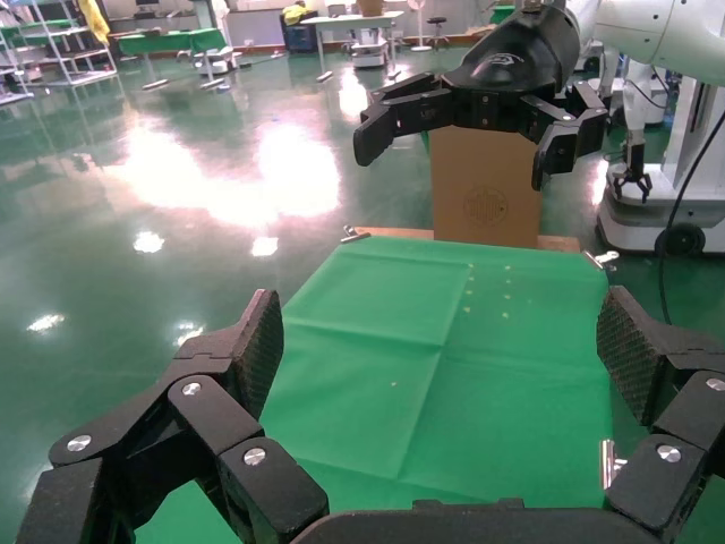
Tell me the distance from the viewpoint to the spot at pixel (488, 155). Use m. -> The camera sees the spot at pixel (488, 155) at a depth of 1.70 metres.
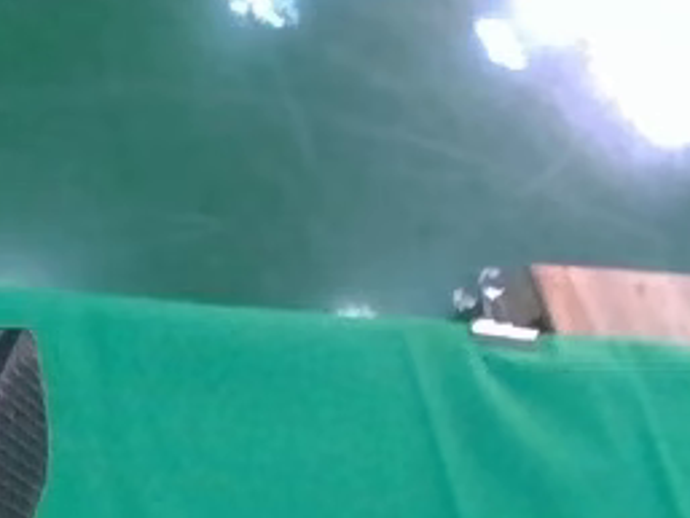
Tell me the distance from the viewpoint to the spot at pixel (452, 460). Use m. -> The camera sees the spot at pixel (452, 460) at a depth of 0.81 metres.
